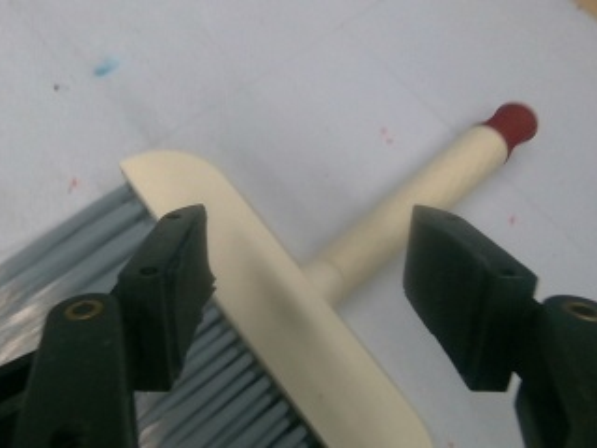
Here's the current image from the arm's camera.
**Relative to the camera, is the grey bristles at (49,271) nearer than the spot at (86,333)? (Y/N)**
N

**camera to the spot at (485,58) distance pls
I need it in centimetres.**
Approximately 24 centimetres

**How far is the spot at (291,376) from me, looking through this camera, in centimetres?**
Approximately 13 centimetres

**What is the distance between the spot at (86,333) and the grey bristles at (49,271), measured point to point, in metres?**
Approximately 0.10 metres

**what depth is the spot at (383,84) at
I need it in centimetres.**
Approximately 22 centimetres

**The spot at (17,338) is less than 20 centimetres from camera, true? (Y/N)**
Y

